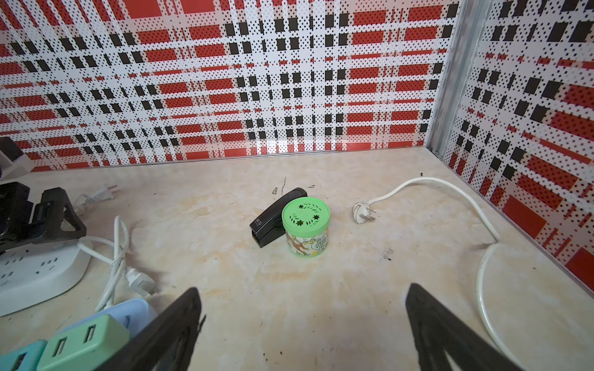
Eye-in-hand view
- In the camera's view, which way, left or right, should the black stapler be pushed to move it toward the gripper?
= right
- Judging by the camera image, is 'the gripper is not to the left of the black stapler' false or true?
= true
